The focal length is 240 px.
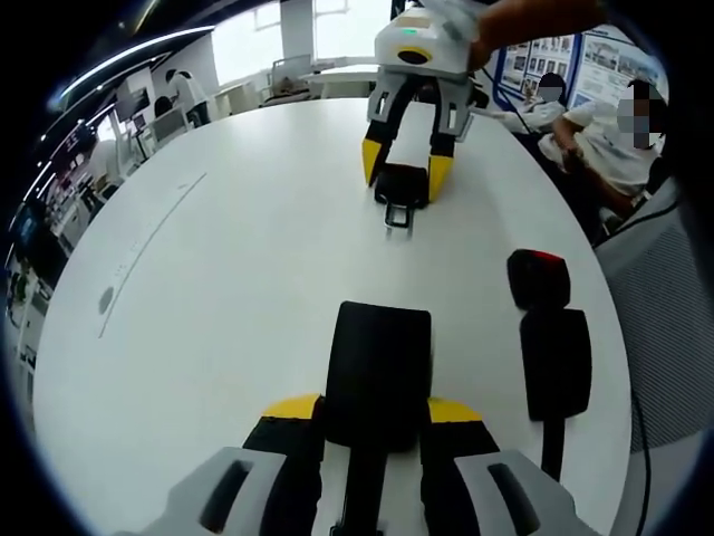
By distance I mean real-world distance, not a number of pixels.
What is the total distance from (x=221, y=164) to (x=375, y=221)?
311 mm

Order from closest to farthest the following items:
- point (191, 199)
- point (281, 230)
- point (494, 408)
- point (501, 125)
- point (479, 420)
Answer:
point (479, 420)
point (494, 408)
point (281, 230)
point (191, 199)
point (501, 125)

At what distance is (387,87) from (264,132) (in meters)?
0.33

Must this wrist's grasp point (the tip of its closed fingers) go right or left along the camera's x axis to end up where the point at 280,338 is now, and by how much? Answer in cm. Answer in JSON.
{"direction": "left", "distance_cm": 6.2}

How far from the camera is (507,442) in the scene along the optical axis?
0.11 m

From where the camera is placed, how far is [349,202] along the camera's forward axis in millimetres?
224

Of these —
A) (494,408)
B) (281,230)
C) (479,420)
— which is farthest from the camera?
(281,230)

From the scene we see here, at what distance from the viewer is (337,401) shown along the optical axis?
0.313 ft

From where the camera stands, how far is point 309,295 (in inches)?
6.57

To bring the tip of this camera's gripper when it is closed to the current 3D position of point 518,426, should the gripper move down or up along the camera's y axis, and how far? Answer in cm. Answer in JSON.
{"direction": "down", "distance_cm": 3.2}

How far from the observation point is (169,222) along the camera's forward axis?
22.9 cm

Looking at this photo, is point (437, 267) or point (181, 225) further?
point (181, 225)

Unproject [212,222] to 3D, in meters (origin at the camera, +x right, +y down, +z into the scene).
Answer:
(-0.176, -0.073, 0.218)

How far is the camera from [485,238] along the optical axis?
0.20m

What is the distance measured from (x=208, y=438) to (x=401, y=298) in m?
0.17

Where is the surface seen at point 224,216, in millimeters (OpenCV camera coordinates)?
(-162, -81, 223)

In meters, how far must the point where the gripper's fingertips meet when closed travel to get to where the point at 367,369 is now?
0.03

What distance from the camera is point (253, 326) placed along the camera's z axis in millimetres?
153

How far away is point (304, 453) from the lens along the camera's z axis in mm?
64

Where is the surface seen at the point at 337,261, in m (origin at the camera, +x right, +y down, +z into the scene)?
(-0.024, -0.020, 0.183)

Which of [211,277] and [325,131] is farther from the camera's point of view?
[325,131]

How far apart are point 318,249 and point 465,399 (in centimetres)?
15.6

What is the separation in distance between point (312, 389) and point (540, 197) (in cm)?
35.4

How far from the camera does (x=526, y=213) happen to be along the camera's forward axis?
0.737 ft

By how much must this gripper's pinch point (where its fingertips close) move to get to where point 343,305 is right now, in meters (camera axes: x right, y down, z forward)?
(-0.016, -0.049, 0.006)

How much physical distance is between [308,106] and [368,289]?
22.98 inches

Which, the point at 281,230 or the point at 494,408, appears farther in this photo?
the point at 281,230
